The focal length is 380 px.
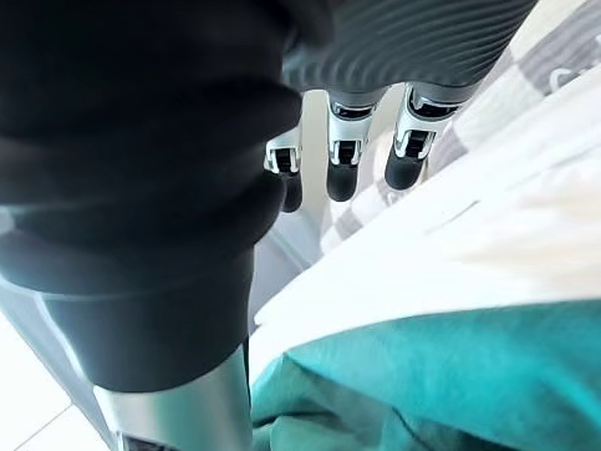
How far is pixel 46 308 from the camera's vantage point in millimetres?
73

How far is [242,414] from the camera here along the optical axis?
0.09 meters

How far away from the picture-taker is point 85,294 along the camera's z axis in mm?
63

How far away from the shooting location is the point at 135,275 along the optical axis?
2.36 inches

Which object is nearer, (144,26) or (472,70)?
(144,26)

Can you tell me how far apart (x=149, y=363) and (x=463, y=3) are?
3.47 inches

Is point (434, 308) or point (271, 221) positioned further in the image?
point (434, 308)

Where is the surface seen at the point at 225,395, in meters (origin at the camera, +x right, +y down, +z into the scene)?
(-0.016, 0.036, 0.081)

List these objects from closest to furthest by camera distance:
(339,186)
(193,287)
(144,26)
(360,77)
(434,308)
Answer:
1. (144,26)
2. (193,287)
3. (360,77)
4. (434,308)
5. (339,186)

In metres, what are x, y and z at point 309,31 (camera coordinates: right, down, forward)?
(0.002, -0.033, 0.064)

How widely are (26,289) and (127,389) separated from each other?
26 mm

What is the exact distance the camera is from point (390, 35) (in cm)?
7.5

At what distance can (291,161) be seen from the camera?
0.518ft

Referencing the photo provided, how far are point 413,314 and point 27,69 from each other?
4.72 inches

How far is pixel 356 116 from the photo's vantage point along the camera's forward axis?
15.2 cm

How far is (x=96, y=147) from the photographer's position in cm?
4.8

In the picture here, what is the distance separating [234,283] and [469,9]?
6.9 centimetres
